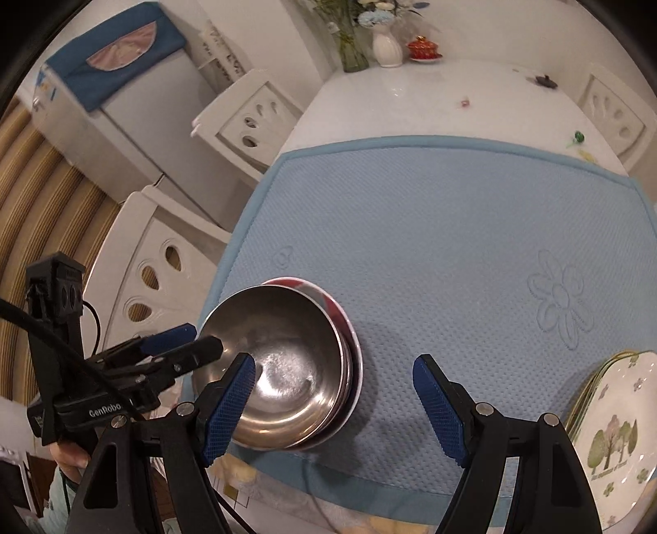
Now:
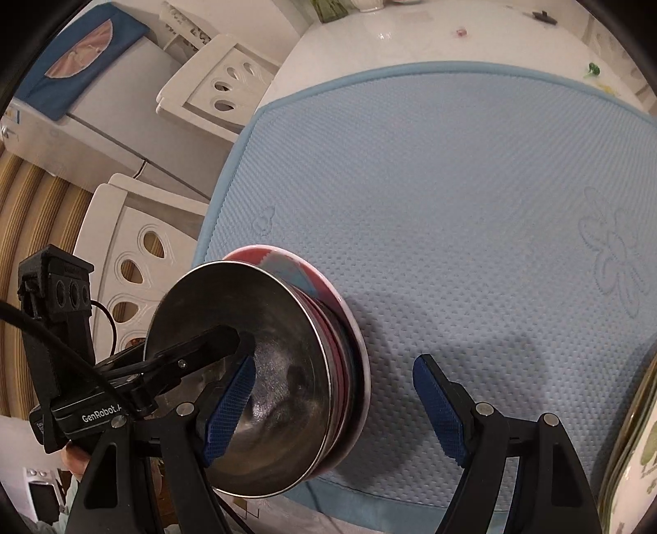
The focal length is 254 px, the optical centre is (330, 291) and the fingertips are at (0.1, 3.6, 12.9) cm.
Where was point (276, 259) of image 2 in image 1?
[306, 289]
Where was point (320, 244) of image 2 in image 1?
[328, 282]
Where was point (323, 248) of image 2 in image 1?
[331, 285]
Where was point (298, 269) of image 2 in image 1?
[319, 298]
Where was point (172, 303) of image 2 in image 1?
[216, 315]
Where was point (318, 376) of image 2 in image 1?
[326, 376]
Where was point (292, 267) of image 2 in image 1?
[315, 296]
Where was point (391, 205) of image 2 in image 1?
[385, 258]
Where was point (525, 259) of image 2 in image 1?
[479, 304]
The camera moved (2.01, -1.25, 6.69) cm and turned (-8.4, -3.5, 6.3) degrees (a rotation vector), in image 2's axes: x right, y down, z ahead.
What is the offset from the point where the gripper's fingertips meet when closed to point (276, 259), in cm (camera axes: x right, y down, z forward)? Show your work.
In image 1: (306, 289)
Lens distortion: small
With the camera's turn undone = (306, 289) rotated by (8.4, 3.5, -6.3) degrees = (319, 253)
Parallax in x = 319 - 276 = 43 px
Pixels from centre = 319 - 330 = -11 px
Depth = (focal length × move right - pixels from centre × move ahead) / parallax = (254 × 2.01 - (-11) × 6.69) / 43 = (510.54 - (-73.59)) / 43 = 584.13 / 43 = 13.6 cm
Right of the camera = (x - centre x) × depth / focal length = (276 - 330) × 13.6 / 254 = -2.9 cm
Down from the camera = (y - centre y) × depth / focal length = (259 - 291) × 13.6 / 254 = -1.7 cm
Offset = (right, down, depth) - fingertips = (-2.9, -1.7, 13.6) - (0.1, 3.6, 12.9) = (-3.0, -5.3, 0.7) cm
Would the fingertips close on that exact spot? no
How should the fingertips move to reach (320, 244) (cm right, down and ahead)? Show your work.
In image 1: (328, 282)
Lens distortion: small
With the camera's turn undone = (328, 282) rotated by (8.4, 3.5, -6.3) degrees = (341, 244)
Parallax in x = 341 - 320 = 21 px
Pixels from centre = 341 - 330 = 11 px
Depth = (focal length × move right - pixels from centre × move ahead) / parallax = (254 × 2.01 - 11 × 6.69) / 21 = (510.54 - 73.59) / 21 = 436.95 / 21 = 20.8 cm
Right of the camera = (x - centre x) × depth / focal length = (320 - 330) × 20.8 / 254 = -0.8 cm
Down from the camera = (y - centre y) × depth / focal length = (244 - 291) × 20.8 / 254 = -3.8 cm
Offset = (right, down, depth) - fingertips = (-0.8, -3.8, 20.8) - (0.1, 3.6, 12.9) = (-0.9, -7.4, 7.9) cm
Would the fingertips close on that exact spot? no
